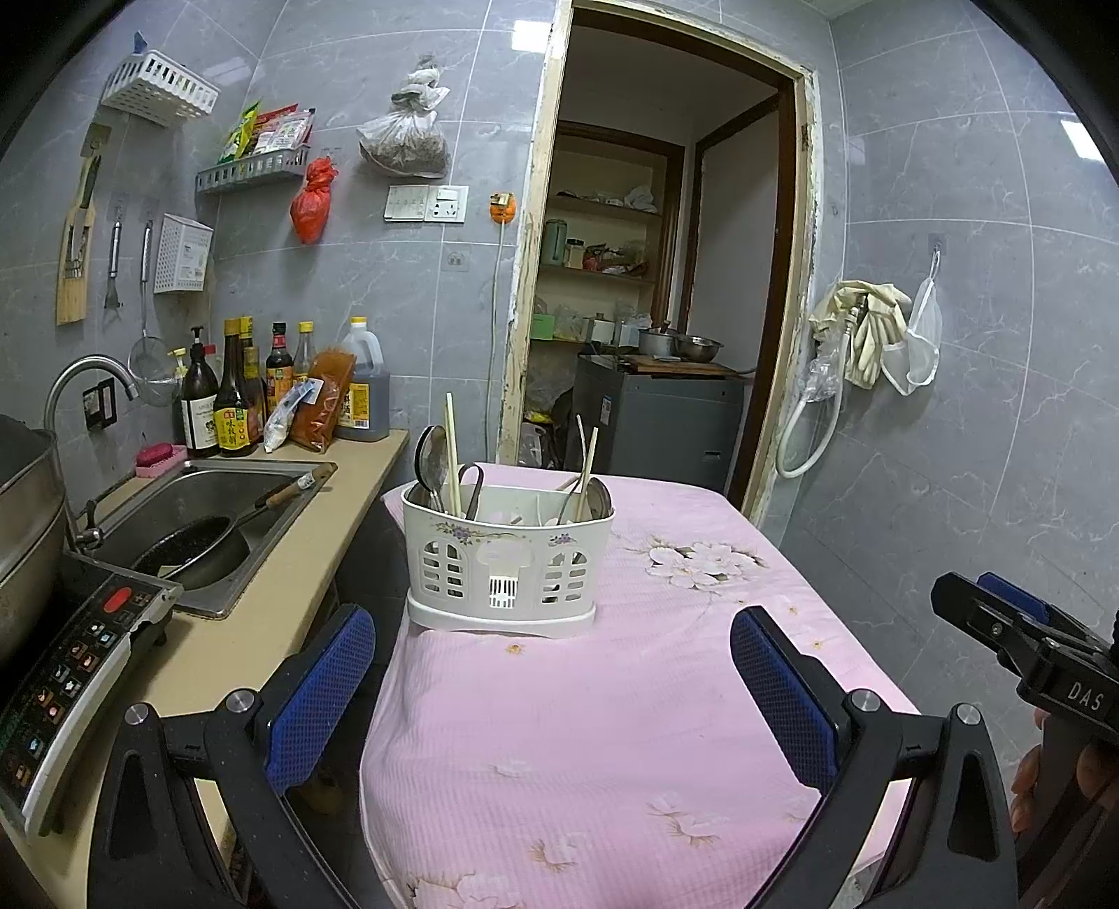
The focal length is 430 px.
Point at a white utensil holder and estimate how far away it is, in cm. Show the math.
Pixel: (487, 573)
Endpoints: (407, 553), (598, 567)
Size in the image = sqrt((598 - 407)**2 + (567 - 553)**2) = 192 px
Physical size ~ 17.2 cm
Distance from the camera = focal length * physical size / size in the image = 430 * 17.2 / 192 = 38.5 cm
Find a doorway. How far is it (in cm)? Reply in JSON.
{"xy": [689, 275], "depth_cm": 185.0}
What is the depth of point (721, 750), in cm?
26.9
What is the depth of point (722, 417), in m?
1.431
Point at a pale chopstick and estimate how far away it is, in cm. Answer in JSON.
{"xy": [452, 475], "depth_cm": 37.5}
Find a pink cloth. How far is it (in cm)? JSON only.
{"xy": [608, 768], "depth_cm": 25.5}
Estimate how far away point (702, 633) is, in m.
0.410
